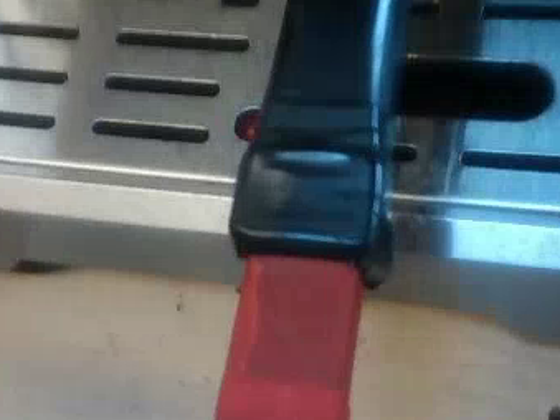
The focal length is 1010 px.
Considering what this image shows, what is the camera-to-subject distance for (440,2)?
30.3 centimetres

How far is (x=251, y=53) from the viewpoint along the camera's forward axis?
0.308m

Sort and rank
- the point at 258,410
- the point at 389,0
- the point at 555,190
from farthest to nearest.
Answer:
1. the point at 555,190
2. the point at 389,0
3. the point at 258,410

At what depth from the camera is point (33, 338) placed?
0.343m

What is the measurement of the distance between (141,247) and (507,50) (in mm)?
121

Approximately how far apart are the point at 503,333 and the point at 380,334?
3.8 centimetres

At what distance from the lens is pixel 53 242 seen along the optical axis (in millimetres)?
311

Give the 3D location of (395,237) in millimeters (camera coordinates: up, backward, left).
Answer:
(-8, -278, -32)

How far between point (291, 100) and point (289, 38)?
0.045ft

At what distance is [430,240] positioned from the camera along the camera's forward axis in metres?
0.275

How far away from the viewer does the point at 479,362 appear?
1.026 ft

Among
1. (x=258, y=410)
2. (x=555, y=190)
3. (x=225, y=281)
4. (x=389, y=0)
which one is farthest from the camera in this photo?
(x=225, y=281)

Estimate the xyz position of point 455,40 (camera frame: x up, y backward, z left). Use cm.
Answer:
(4.8, -29.7, -5.0)

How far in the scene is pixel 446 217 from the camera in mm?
275

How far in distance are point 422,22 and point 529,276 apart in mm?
82

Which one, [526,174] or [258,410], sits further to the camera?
[526,174]

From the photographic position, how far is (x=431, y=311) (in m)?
0.322

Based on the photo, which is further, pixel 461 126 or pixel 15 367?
pixel 15 367

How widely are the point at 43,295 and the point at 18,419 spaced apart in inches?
1.74

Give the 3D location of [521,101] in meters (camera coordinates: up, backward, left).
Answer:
(0.030, -0.290, -0.068)

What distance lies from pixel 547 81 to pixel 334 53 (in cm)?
12.1

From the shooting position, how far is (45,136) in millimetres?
308

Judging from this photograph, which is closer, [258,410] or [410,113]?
[258,410]
